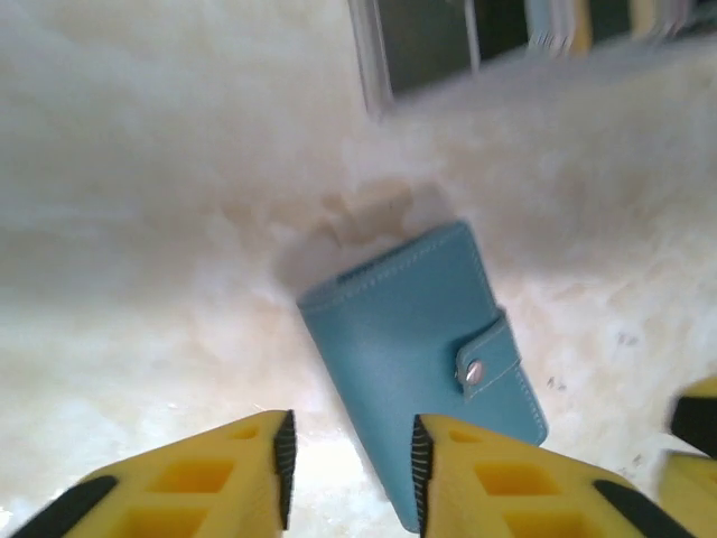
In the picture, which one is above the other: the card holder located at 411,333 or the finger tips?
the card holder located at 411,333
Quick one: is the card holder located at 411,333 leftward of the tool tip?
no
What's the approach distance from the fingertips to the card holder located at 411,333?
6.3 centimetres
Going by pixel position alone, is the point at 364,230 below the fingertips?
no
